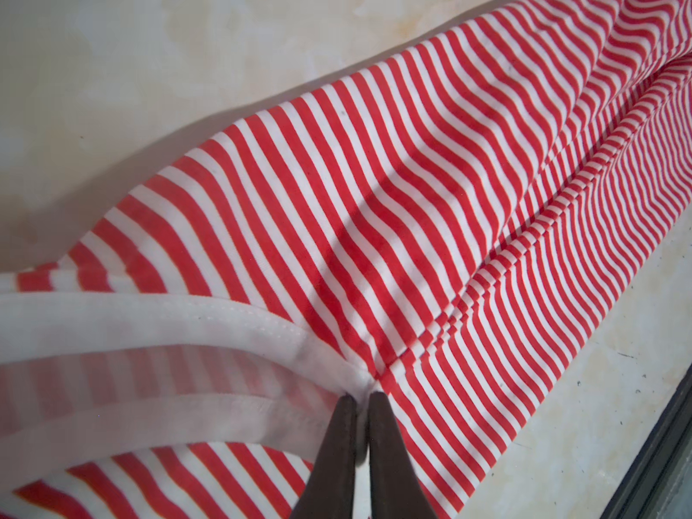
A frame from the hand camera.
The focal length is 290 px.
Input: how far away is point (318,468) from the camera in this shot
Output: 6.6 cm.
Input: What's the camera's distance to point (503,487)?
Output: 18.0 cm.
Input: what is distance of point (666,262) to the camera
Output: 23.8 cm.
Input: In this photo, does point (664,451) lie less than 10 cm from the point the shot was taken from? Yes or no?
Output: No.
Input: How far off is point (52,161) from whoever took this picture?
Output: 9.0 cm.
